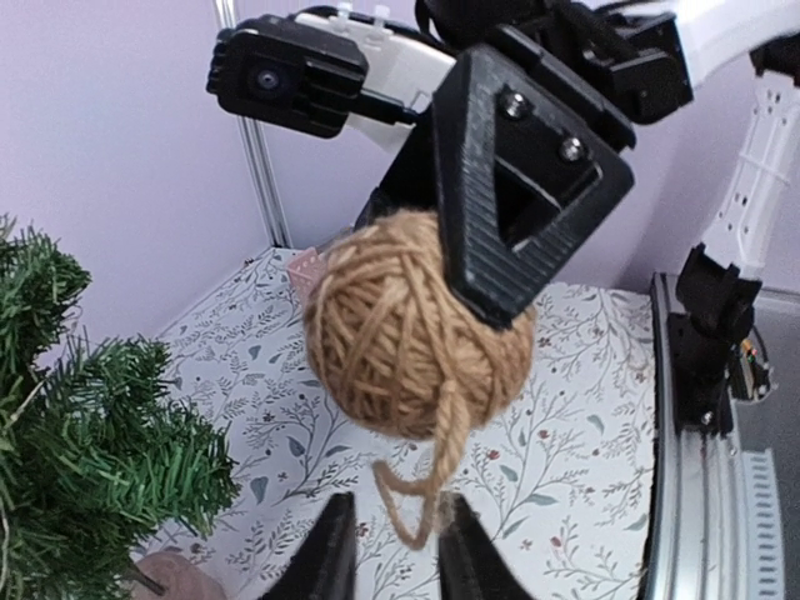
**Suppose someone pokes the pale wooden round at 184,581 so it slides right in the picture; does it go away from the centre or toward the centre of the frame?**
toward the centre

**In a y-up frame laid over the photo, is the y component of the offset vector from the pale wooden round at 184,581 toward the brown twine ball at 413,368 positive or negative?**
positive

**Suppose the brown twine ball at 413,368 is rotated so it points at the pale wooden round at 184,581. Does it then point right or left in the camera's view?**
left

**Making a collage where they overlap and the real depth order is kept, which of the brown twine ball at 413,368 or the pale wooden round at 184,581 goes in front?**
the brown twine ball

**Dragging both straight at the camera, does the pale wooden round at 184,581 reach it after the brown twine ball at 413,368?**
yes

